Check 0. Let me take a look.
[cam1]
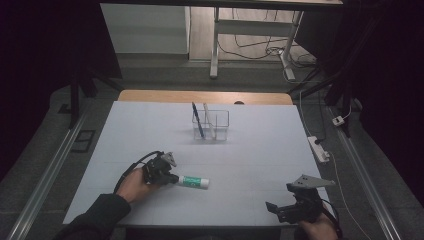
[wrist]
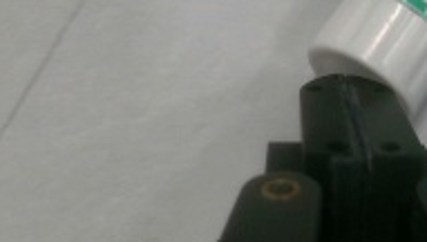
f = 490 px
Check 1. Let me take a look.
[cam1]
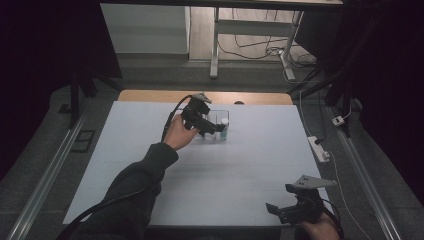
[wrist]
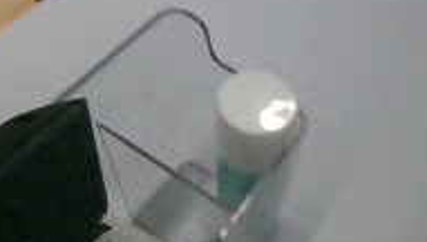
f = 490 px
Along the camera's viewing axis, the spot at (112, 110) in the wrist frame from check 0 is 11.4 centimetres out.
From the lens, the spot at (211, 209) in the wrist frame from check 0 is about 10.7 centimetres away.
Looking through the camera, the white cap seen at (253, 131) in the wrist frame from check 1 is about 15.4 centimetres away.
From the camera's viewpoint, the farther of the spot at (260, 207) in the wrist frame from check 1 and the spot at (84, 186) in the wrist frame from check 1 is the spot at (260, 207) in the wrist frame from check 1.
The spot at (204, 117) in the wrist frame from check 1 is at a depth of 23.7 centimetres.
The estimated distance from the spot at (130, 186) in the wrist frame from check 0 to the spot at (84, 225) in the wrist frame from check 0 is 1.2 centimetres.
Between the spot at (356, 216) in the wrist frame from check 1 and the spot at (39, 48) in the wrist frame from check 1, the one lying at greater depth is the spot at (39, 48) in the wrist frame from check 1.
